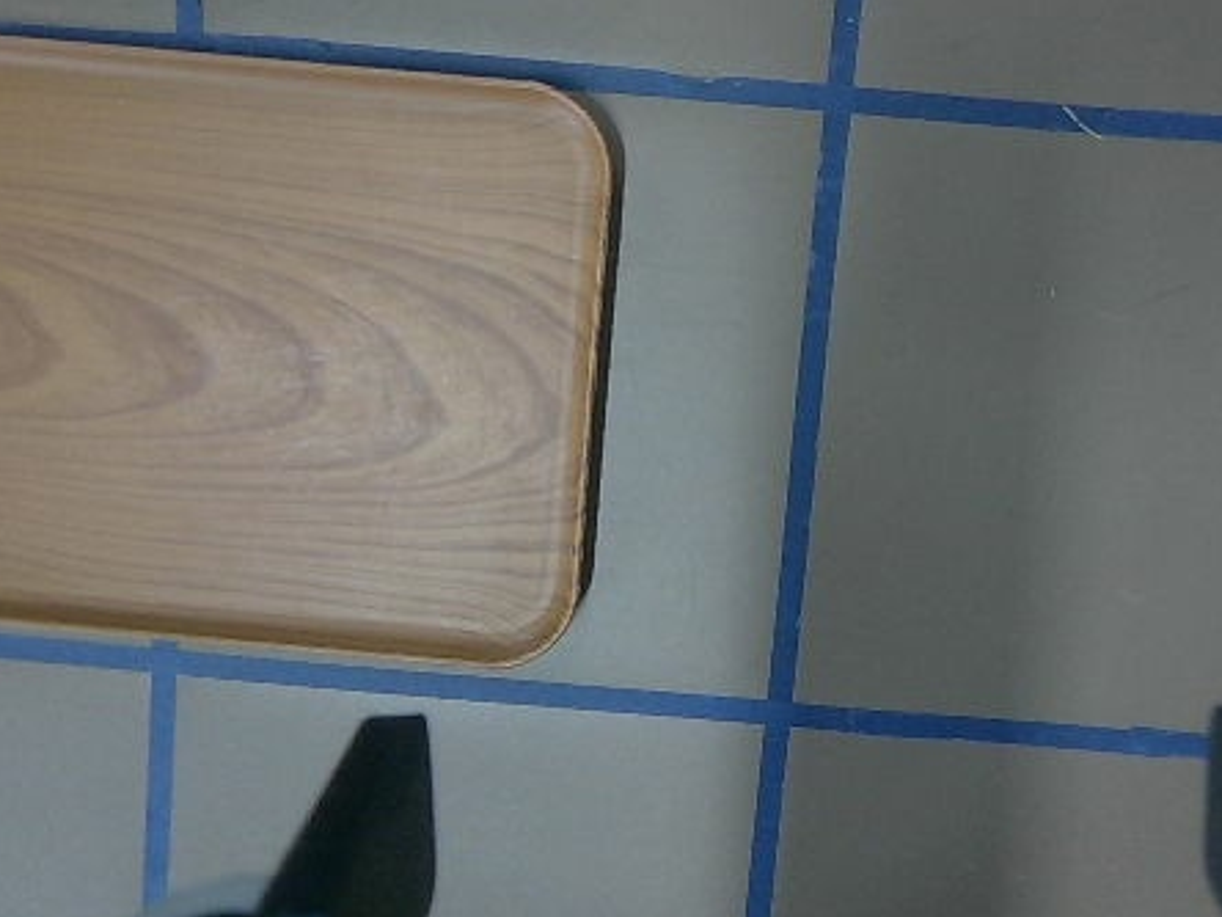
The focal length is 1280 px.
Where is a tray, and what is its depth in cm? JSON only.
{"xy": [213, 348], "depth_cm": 48.7}
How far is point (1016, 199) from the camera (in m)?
0.479
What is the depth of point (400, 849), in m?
0.133
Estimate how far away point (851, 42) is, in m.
0.473
